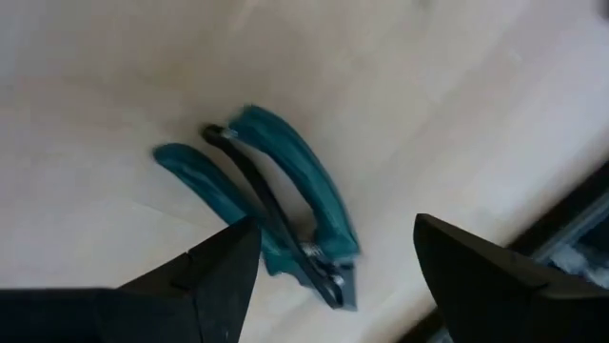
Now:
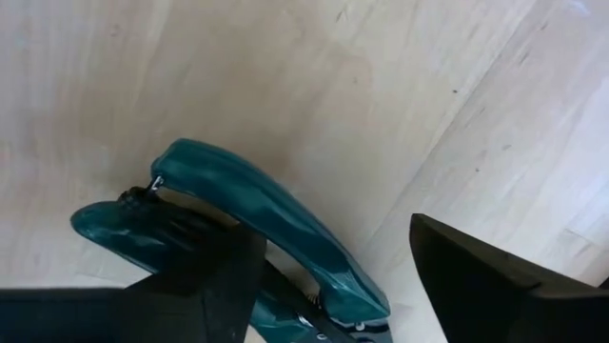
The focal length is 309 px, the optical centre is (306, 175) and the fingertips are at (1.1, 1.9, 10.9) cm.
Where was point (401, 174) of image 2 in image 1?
[391, 143]
